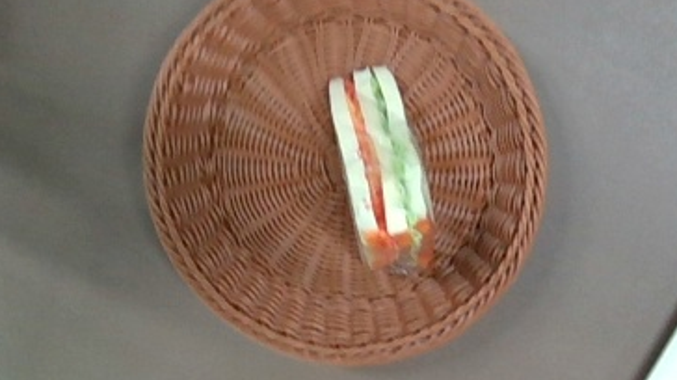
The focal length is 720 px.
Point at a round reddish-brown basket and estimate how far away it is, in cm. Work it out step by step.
Position in the image: (246, 187)
Opposite edges: (146, 161), (545, 161)
Size in pixels = 545 - 146 = 399 px
True size ≈ 28.9 cm
Depth = focal length * true size / size in pixels = 720 * 28.9 / 399 = 52.2 cm
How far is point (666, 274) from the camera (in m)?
0.558
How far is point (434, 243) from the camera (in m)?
0.549
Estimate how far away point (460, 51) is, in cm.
51.5
